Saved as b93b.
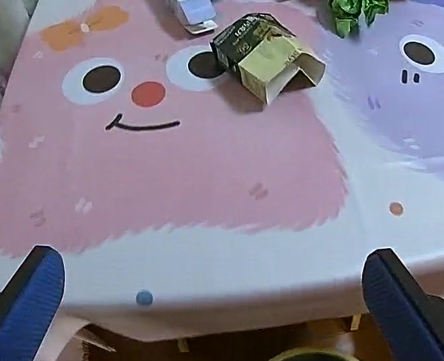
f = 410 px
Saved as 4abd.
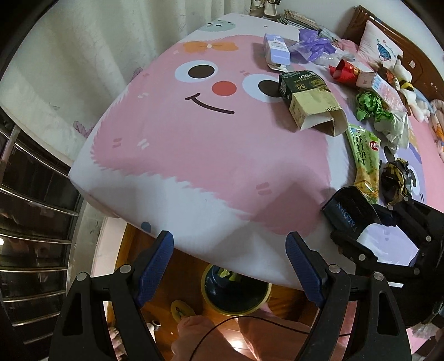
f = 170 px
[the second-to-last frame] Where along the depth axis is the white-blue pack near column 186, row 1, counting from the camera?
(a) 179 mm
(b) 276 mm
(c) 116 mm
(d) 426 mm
(d) 426 mm
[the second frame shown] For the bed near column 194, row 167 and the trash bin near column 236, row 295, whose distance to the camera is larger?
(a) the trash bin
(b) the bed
(a) the trash bin
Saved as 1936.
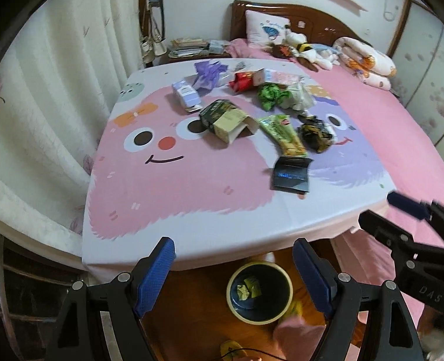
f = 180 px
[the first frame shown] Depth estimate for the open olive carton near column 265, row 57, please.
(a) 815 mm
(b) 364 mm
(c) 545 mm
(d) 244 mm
(b) 364 mm
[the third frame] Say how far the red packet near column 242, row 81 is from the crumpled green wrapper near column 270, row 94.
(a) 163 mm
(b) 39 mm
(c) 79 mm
(c) 79 mm
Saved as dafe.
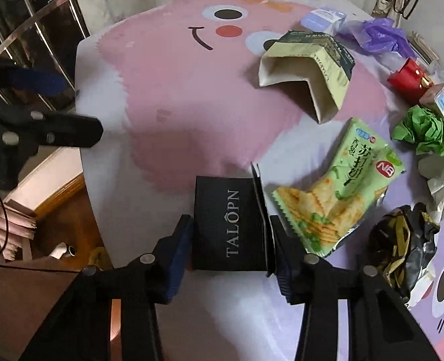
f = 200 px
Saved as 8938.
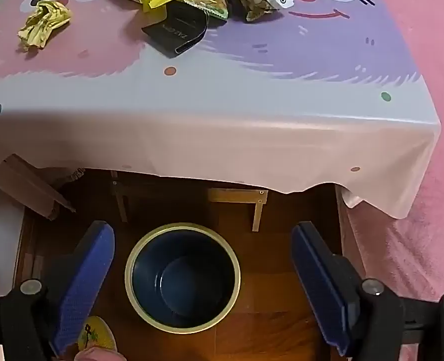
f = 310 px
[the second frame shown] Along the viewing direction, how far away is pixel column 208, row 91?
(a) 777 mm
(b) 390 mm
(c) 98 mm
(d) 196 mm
(d) 196 mm
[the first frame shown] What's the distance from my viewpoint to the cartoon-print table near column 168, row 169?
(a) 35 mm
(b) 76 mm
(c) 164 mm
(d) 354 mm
(d) 354 mm
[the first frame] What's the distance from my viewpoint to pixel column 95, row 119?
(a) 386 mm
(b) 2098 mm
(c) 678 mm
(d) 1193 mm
(a) 386 mm
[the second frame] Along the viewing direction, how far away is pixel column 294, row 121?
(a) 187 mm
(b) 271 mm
(a) 187 mm
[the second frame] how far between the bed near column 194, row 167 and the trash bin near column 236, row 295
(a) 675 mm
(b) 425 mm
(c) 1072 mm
(a) 675 mm
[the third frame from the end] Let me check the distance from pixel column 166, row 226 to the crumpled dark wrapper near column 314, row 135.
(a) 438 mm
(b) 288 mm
(b) 288 mm
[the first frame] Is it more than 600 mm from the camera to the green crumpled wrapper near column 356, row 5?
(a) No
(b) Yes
(a) No
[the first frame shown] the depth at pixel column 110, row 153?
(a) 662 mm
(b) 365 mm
(b) 365 mm
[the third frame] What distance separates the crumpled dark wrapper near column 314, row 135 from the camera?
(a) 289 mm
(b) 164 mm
(a) 289 mm
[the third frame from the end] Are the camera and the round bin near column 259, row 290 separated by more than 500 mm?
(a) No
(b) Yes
(b) Yes
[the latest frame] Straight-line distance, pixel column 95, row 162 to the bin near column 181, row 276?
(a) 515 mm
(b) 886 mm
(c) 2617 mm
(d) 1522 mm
(a) 515 mm
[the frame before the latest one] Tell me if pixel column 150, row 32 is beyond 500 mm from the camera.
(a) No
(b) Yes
(a) No
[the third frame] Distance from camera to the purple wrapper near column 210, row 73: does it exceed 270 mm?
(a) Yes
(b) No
(a) Yes
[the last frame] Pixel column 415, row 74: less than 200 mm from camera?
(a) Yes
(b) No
(b) No
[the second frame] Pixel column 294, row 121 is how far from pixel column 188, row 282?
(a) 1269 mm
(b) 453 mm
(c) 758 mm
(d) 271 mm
(c) 758 mm
